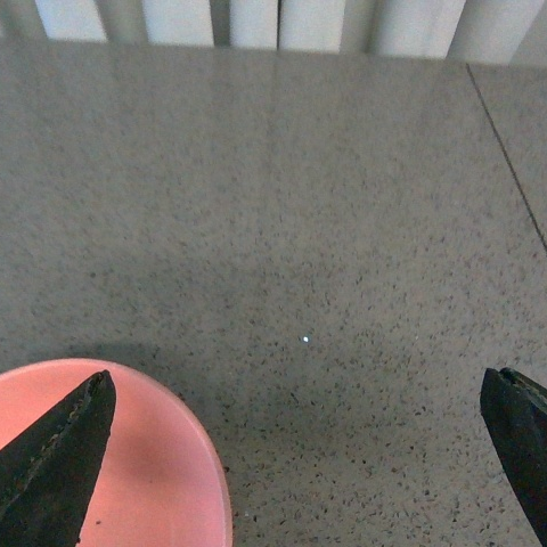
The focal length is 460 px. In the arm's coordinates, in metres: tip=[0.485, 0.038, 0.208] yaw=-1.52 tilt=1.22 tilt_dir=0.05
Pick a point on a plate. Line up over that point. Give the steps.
Plate: at (160, 495)
Going straight down, the gripper lands at: (262, 527)
Offset right in the image ≈ -0.050 m
Offset up in the image ≈ 0.013 m
Image right, in the arm's axes = (cos(yaw), sin(yaw)) = (cos(-1.52), sin(-1.52)) = (0.051, -0.999)
Image up, in the arm's axes = (-sin(yaw), cos(yaw)) = (0.999, 0.051)
Move = offset right × image right + offset up × image up = -0.050 × (0.051, -0.999) + 0.013 × (0.999, 0.051) = (0.010, 0.051) m
Target = tip + move = (0.485, 0.038) + (0.010, 0.051) = (0.495, 0.089) m
Length of the move = √(0.010² + 0.051²) = 0.052 m
Lined up before moving (within 0.02 m)? 0.052 ≥ 0.02, so no
